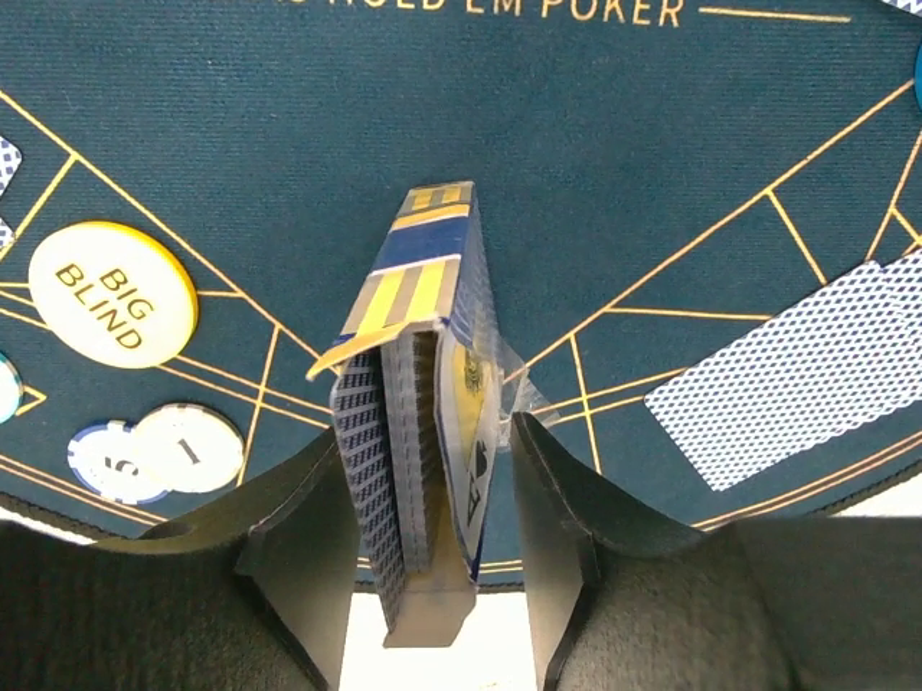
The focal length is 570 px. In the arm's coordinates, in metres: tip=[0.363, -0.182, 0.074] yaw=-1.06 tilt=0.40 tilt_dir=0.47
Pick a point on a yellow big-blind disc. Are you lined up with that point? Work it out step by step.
Yellow big-blind disc: pixel (110, 288)
Where the gripper would land: (440, 423)
Gap right in the picture: about -0.106 m
Gap up in the picture: about 0.022 m
Picture right, in the arm's axes = (cos(yaw), sin(yaw)) = (cos(-1.06), sin(-1.06)) = (0.489, -0.872)
Picture up, in the arm's axes = (-sin(yaw), cos(yaw)) = (0.872, 0.489)
Move = gap right * picture right + gap up * picture up = -0.106 * (0.489, -0.872) + 0.022 * (0.872, 0.489) = (-0.033, 0.103) m
New position = tip + move = (0.363, -0.182) + (-0.033, 0.103) = (0.330, -0.079) m
Length of the move = sqrt((-0.033)^2 + 0.103^2) = 0.108 m
Lined up (within 0.02 m)? 0.108 >= 0.02, so no
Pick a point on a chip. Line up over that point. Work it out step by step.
Chip: pixel (101, 449)
Where the gripper would land: (440, 423)
Gap right in the picture: about -0.132 m
Gap up in the picture: about -0.046 m
Picture right, in the arm's axes = (cos(yaw), sin(yaw)) = (cos(-1.06), sin(-1.06)) = (0.489, -0.872)
Picture up, in the arm's axes = (-sin(yaw), cos(yaw)) = (0.872, 0.489)
Move = gap right * picture right + gap up * picture up = -0.132 * (0.489, -0.872) + (-0.046) * (0.872, 0.489) = (-0.105, 0.093) m
New position = tip + move = (0.363, -0.182) + (-0.105, 0.093) = (0.258, -0.089) m
Length of the move = sqrt((-0.105)^2 + 0.093^2) = 0.140 m
Already lined up (within 0.02 m)? 0.140 >= 0.02, so no
